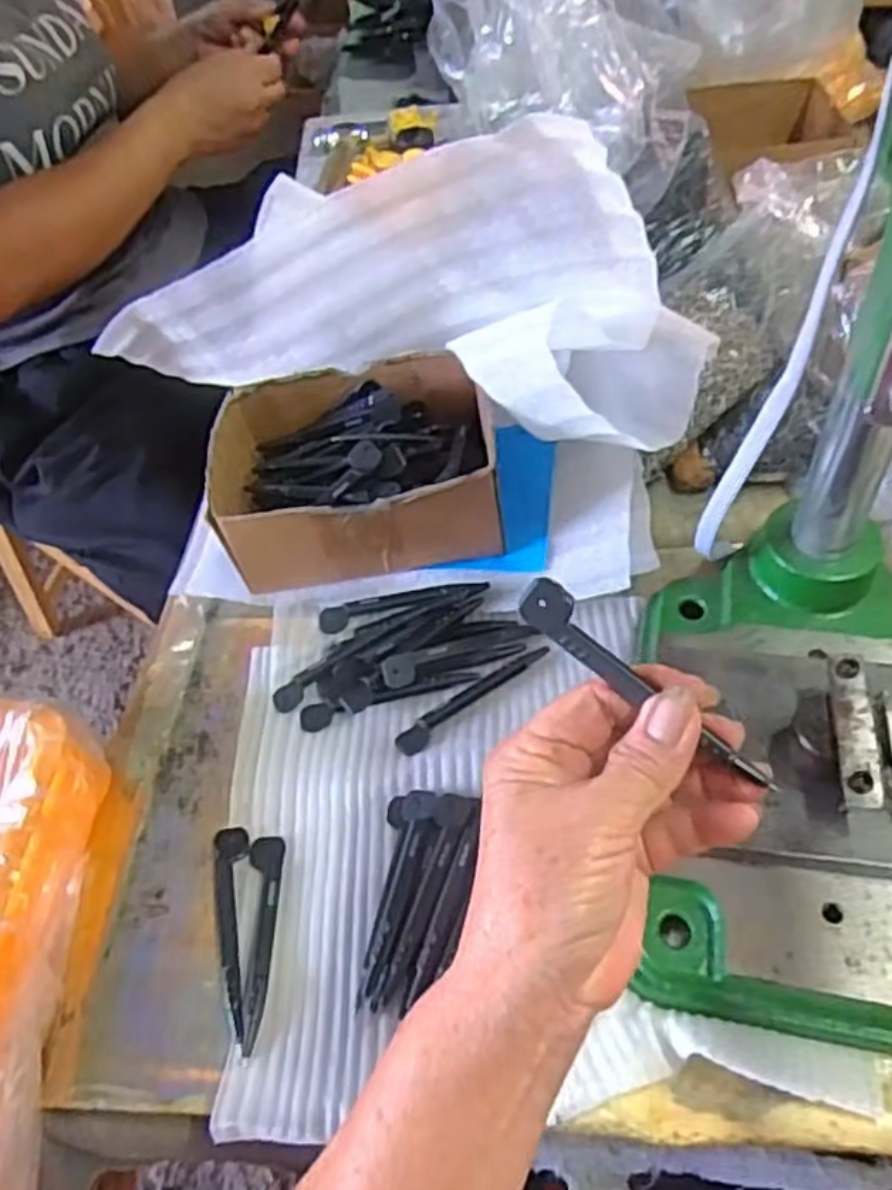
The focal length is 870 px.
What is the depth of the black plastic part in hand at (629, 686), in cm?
28.7
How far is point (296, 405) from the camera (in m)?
0.501
